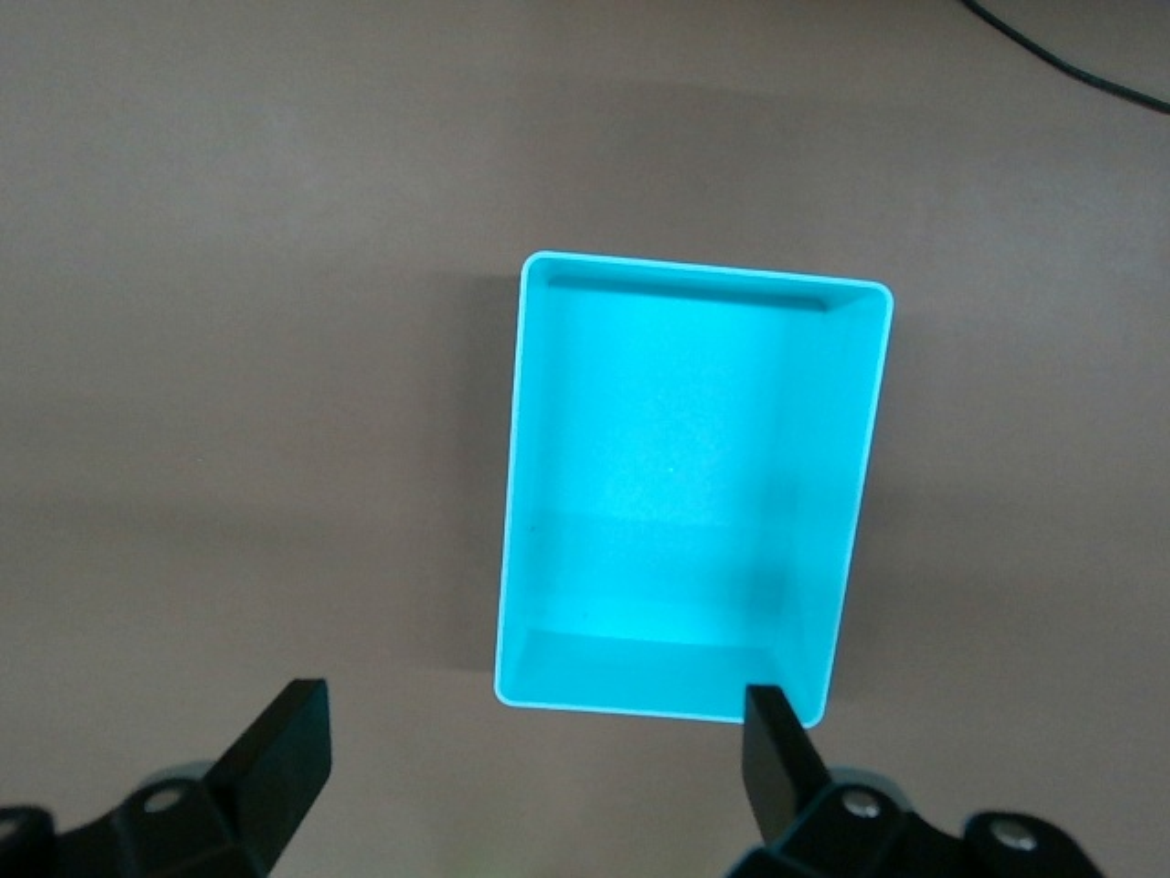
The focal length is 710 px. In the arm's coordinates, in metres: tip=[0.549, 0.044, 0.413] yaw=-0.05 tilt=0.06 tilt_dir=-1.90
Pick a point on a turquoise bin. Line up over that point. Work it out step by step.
Turquoise bin: pixel (697, 401)
Going straight down, the gripper lands at: (578, 428)
Offset right in the picture: about 0.095 m
Offset up in the picture: about 0.022 m
Picture right, in the arm's axes = (cos(yaw), sin(yaw)) = (cos(-0.05), sin(-0.05)) = (0.999, -0.050)
Picture up, in the arm's axes = (-sin(yaw), cos(yaw)) = (0.050, 0.999)
Move = offset right * picture right + offset up * picture up = 0.095 * (0.999, -0.050) + 0.022 * (0.050, 0.999) = (0.096, 0.017) m
Target = tip + move = (0.549, 0.044) + (0.096, 0.017) = (0.645, 0.061) m
Distance to move = sqrt(0.096^2 + 0.017^2) = 0.097 m
Lined up already (within 0.02 m)? 0.097 >= 0.02, so no
